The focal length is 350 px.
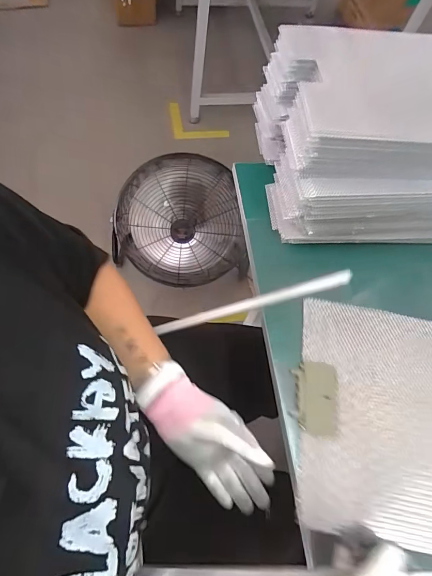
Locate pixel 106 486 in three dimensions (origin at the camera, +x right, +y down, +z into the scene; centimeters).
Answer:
(-8.7, 15.2, 28.4)

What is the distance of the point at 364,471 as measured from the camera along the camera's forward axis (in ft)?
1.51

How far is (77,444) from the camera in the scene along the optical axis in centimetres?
27.3

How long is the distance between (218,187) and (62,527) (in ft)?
3.10

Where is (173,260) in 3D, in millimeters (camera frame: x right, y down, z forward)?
(-145, -99, 1157)

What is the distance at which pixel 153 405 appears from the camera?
404mm

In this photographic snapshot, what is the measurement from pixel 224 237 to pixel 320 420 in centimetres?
74.2

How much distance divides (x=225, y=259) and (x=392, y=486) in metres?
0.80

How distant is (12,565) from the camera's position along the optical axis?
22.1 cm

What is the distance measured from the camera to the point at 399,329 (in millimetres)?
533

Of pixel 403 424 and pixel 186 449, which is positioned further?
pixel 403 424

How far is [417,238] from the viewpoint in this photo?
0.59 metres

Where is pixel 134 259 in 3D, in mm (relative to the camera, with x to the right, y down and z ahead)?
(-279, -105, 1159)

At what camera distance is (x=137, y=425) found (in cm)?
34.2

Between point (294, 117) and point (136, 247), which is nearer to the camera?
point (294, 117)

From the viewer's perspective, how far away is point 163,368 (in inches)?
16.54

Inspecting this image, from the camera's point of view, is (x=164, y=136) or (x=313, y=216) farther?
(x=164, y=136)

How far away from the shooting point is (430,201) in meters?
0.52

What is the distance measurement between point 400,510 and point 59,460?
1.286 ft

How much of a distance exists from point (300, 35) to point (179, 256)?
2.339 ft

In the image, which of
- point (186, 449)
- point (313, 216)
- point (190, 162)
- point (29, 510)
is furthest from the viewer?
point (190, 162)

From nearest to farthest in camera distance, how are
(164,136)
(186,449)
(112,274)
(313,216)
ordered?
(186,449)
(112,274)
(313,216)
(164,136)

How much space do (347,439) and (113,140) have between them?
6.281 feet
